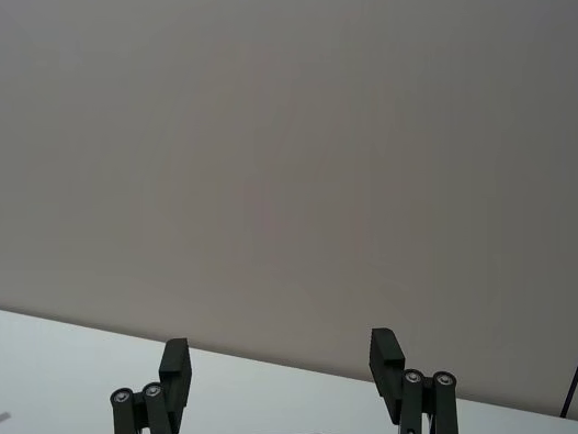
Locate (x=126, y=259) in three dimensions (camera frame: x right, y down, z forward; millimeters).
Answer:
(-180, 48, 470)

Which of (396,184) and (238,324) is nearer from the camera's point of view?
(396,184)

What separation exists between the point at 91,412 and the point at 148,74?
12.58 inches

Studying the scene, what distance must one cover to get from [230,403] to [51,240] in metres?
0.279

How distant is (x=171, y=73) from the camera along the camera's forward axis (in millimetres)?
392

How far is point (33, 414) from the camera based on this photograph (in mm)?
380

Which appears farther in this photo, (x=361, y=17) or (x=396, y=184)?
(x=396, y=184)

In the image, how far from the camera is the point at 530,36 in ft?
1.058

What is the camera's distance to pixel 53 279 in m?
0.504

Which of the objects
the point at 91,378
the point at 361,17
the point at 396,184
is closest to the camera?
the point at 361,17

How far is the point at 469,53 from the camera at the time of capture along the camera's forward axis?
1.101 ft

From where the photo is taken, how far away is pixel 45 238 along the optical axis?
1.596 feet

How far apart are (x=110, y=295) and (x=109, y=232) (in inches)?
3.16

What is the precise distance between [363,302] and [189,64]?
0.276 m

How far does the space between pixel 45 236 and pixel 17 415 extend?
0.196 m

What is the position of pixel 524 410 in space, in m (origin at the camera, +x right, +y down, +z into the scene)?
(0.232, 0.191, 0.423)

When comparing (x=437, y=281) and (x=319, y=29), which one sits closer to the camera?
(x=319, y=29)

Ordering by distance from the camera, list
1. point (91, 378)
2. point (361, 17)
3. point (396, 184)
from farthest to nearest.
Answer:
1. point (91, 378)
2. point (396, 184)
3. point (361, 17)

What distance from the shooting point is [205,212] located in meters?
0.429

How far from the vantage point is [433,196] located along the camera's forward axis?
1.231ft

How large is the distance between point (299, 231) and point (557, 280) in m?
0.228

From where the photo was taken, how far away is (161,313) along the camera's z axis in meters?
0.482

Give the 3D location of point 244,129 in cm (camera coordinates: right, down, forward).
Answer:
(-4.1, -7.9, 39.3)
